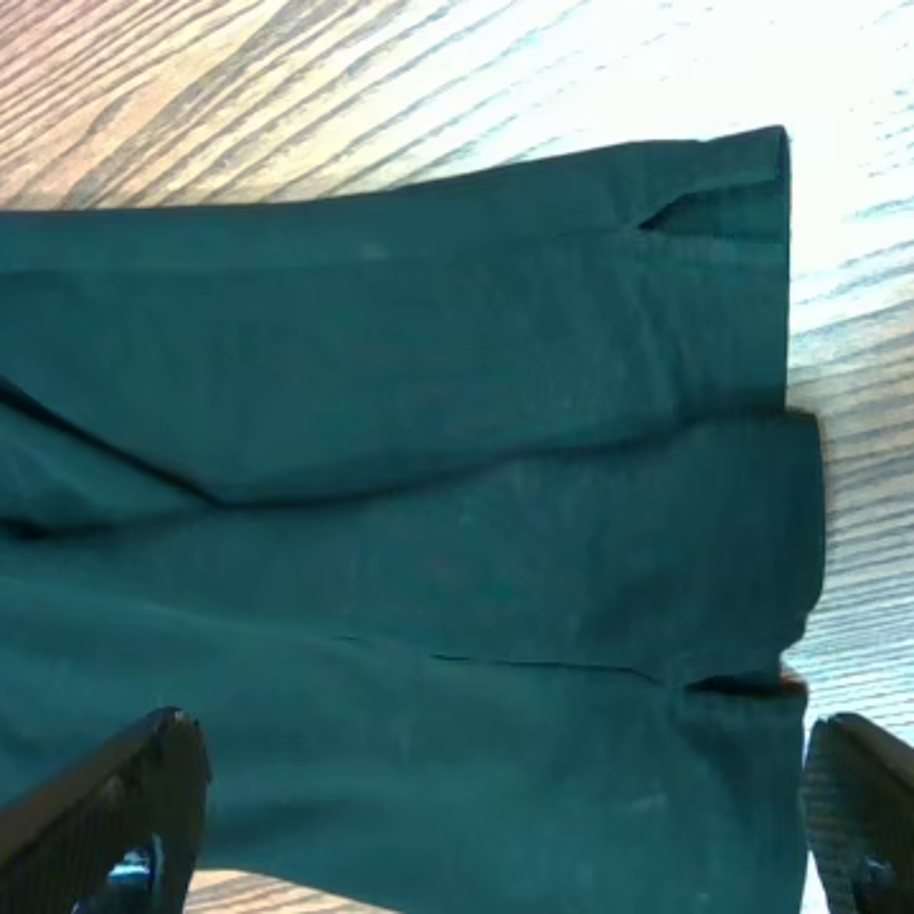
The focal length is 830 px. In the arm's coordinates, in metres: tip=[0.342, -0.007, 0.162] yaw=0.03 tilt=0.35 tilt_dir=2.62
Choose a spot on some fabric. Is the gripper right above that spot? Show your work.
Fabric: pixel (333, 470)
Spot straight below the gripper: (674, 439)
Error right in the image ≈ -0.120 m
Error up in the image ≈ -0.021 m
Image right, in the arm's axes = (cos(yaw), sin(yaw)) = (cos(0.03), sin(0.03)) = (1.000, 0.030)
Image up, in the arm's axes = (-sin(yaw), cos(yaw)) = (-0.030, 1.000)
Move = error right × image right + error up × image up = -0.120 × (1.000, 0.030) + (-0.021) × (-0.030, 1.000) = (-0.119, -0.025) m
New position = tip + move = (0.342, -0.007) + (-0.119, -0.025) = (0.223, -0.032) m
Distance to move = √((-0.119)² + (-0.025)²) = 0.122 m
Lined up (within 0.02 m)? 0.122 ≥ 0.02, so no
